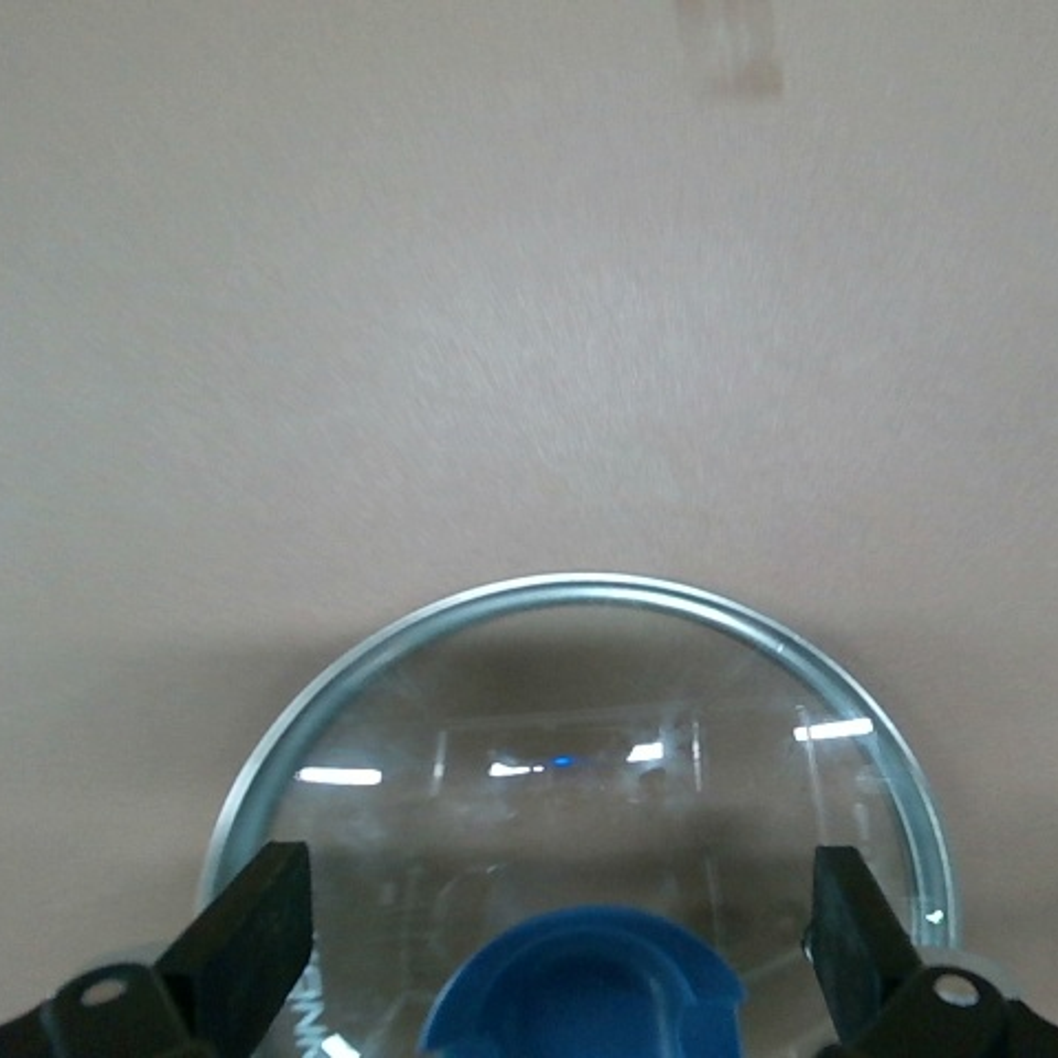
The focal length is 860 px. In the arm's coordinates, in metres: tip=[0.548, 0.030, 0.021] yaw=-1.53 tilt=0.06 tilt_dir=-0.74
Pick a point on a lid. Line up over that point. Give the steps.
Lid: at (576, 739)
Where the gripper would land: (566, 861)
Offset right in the image ≈ 0.002 m
Offset up in the image ≈ 0.015 m
Image right, in the arm's axes = (cos(yaw), sin(yaw)) = (cos(-1.53), sin(-1.53)) = (0.041, -0.999)
Image up, in the arm's axes = (-sin(yaw), cos(yaw)) = (0.999, 0.041)
Move = offset right · image right + offset up · image up = 0.002 · (0.041, -0.999) + 0.015 · (0.999, 0.041) = (0.015, -0.001) m
New position = tip + move = (0.548, 0.030) + (0.015, -0.001) = (0.563, 0.029) m
Distance to move = √(0.015² + (-0.001)²) = 0.015 m
Lined up to begin with (within 0.02 m)? 0.015 < 0.02, so yes
